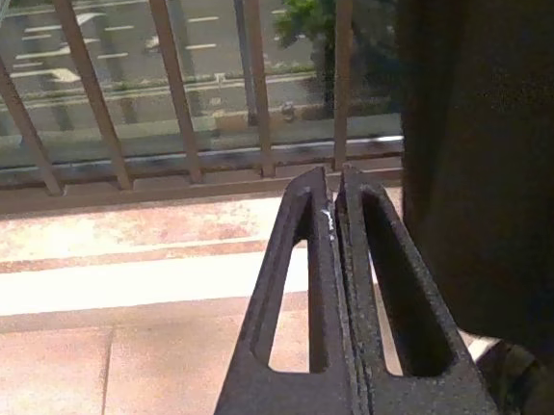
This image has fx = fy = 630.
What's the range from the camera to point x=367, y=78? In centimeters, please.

103.5 centimeters

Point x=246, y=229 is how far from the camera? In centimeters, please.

114.4 centimeters

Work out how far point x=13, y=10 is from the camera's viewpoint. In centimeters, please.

89.9 centimeters

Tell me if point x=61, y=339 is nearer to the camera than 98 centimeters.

No

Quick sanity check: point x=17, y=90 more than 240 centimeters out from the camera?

No

